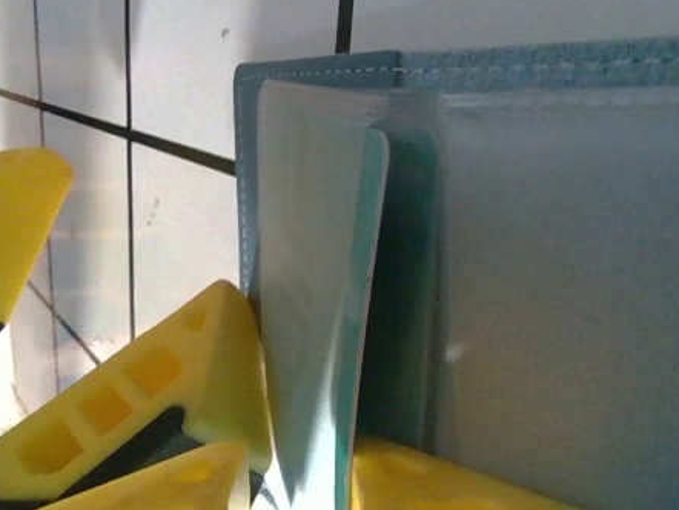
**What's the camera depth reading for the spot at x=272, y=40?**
0.126 m.

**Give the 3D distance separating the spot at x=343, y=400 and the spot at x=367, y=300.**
0.016 m.

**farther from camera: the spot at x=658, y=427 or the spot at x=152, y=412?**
The spot at x=152, y=412.

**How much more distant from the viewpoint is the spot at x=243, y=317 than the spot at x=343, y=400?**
0.042 m.

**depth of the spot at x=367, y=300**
0.082 m.

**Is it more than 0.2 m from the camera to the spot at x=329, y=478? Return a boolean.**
False

